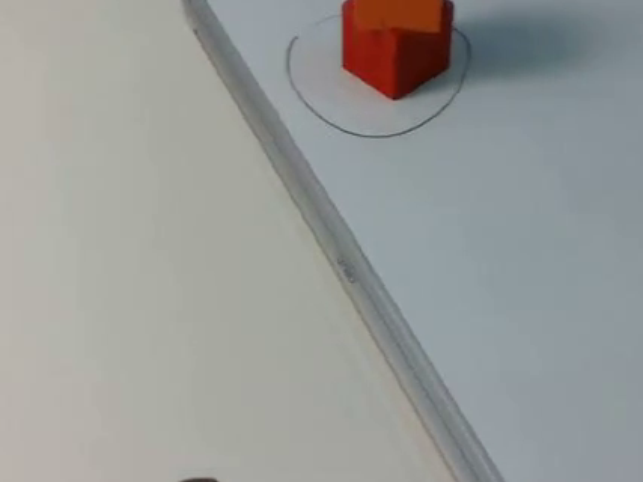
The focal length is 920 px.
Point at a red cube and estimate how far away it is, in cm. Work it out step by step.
Location: (393, 59)
Endpoints: (343, 47), (450, 49)
Size in pixels = √((450 - 343)² + (49 - 47)²) = 107 px
Physical size ≈ 6.8 cm
Depth = focal length · physical size / size in pixels = 920 · 6.8 / 107 = 58.5 cm
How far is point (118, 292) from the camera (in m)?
0.503
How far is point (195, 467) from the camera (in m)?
0.431
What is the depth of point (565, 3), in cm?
65.4
